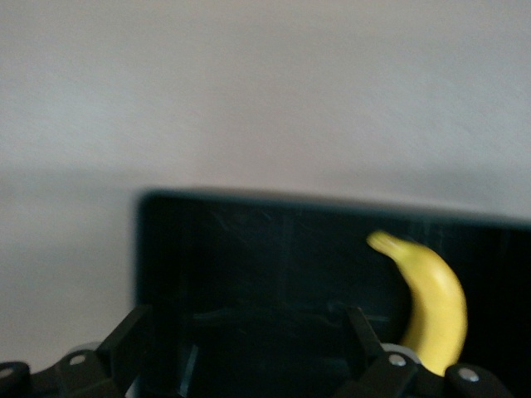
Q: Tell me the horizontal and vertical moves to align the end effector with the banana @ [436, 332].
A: right 6.0 inches / down 2.3 inches
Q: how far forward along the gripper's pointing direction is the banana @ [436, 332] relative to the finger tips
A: roughly 4.0 inches
